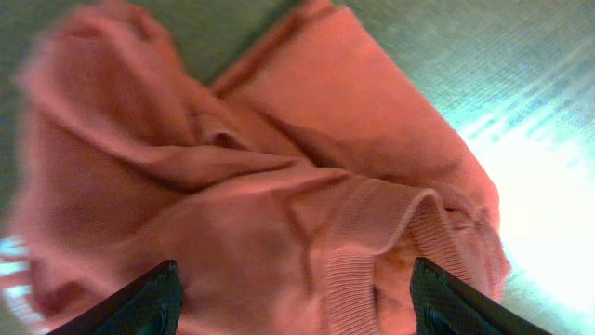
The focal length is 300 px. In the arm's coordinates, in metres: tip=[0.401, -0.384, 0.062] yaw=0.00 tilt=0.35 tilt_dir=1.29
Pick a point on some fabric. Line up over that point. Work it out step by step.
Fabric: at (265, 177)
Where the gripper would land: (288, 240)
Error right in the image: about -0.009 m
Error up in the image: about 0.026 m
Image right, in the arm's axes = (cos(yaw), sin(yaw)) = (cos(0.00), sin(0.00)) = (1.000, 0.000)
Image up, in the arm's axes = (-sin(yaw), cos(yaw)) = (0.000, 1.000)
Move = error right * image right + error up * image up = -0.009 * (1.000, 0.000) + 0.026 * (0.000, 1.000) = (-0.009, 0.026) m
Goal = tip + move = (0.401, -0.384) + (-0.009, 0.026) = (0.392, -0.358) m
Distance to move = sqrt((-0.009)^2 + 0.026^2) = 0.028 m
Lined up before the move (within 0.02 m)? 0.028 >= 0.02, so no
